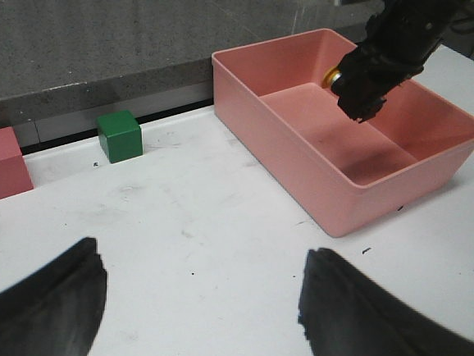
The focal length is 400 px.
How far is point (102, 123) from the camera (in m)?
0.55
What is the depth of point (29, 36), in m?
0.62
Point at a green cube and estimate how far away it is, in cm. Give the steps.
Pixel: (119, 129)
Edges: (115, 112), (124, 159)
Span in pixels = √((124 − 115)² + (159 − 112)²) = 48 px
Real span ≈ 6.6 cm
Distance = focal length × real span / span in pixels = 400 × 6.6 / 48 = 55.0 cm
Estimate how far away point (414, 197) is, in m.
0.53
